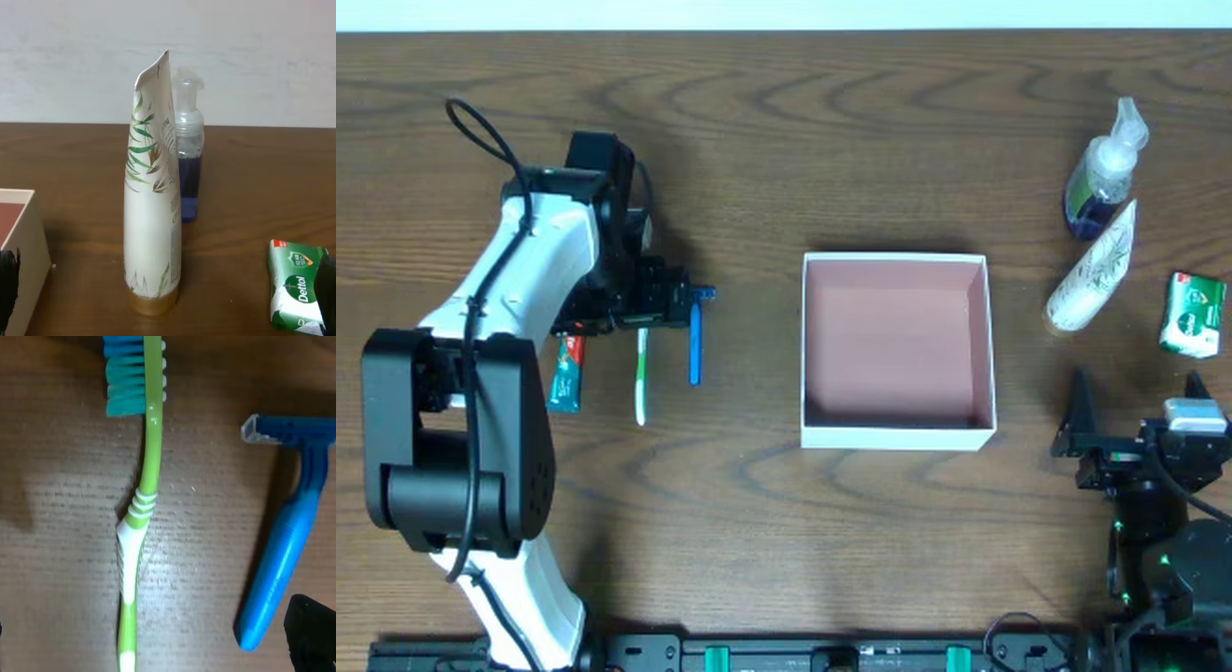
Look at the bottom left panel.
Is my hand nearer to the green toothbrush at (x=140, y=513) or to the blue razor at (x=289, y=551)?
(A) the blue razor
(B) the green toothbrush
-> (B)
